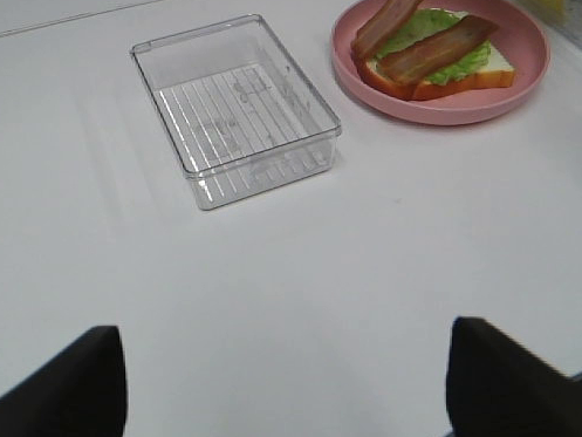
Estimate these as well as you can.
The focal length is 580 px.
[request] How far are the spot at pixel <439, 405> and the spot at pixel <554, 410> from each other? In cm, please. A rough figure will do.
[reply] about 30 cm
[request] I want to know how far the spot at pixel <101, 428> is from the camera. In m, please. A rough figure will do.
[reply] about 0.11 m
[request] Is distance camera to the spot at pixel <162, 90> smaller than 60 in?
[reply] yes
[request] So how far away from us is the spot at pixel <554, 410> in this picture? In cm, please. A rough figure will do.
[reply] about 8 cm
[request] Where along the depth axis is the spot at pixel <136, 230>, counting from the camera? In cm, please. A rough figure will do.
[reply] about 46 cm
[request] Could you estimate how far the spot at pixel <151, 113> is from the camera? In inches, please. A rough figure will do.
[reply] about 22 in
